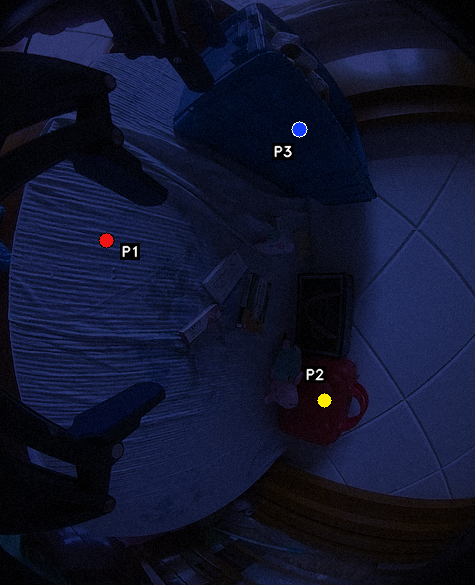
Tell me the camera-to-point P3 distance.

0.323 m

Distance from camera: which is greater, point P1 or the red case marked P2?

the red case marked P2

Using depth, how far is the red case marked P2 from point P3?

0.714 m

